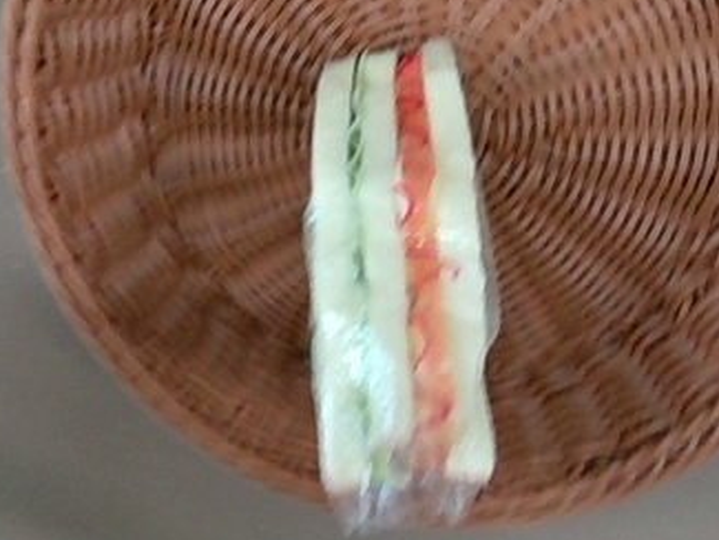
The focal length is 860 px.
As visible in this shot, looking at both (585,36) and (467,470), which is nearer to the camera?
(467,470)

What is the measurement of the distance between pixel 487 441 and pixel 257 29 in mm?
168

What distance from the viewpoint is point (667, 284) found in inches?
12.90

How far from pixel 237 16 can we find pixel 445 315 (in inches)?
5.51

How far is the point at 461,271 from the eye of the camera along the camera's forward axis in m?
0.247

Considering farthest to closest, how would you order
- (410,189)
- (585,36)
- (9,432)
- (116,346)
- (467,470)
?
(9,432) → (116,346) → (585,36) → (410,189) → (467,470)

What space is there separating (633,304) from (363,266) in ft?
0.427

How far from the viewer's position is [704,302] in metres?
0.318

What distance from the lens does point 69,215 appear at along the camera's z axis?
0.309 meters

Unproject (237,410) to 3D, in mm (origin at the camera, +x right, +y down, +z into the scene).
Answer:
(-49, 56, 336)

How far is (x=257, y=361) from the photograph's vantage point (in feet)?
1.142

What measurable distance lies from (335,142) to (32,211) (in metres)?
0.113

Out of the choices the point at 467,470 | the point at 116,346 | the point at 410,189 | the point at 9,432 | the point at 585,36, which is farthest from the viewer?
the point at 9,432

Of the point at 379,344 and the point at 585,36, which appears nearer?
the point at 379,344

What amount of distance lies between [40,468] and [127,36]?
8.60 inches

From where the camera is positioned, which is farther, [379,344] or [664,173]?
[664,173]

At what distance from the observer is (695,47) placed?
0.978ft

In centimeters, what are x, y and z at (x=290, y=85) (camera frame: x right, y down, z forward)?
(-2.5, -6.7, 31.5)

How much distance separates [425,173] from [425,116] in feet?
0.075

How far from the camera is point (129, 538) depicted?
1.369 ft

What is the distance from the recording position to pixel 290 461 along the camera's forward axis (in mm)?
333

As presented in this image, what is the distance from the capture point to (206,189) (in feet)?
1.096

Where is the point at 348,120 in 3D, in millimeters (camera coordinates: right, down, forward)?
(-4, -48, 280)
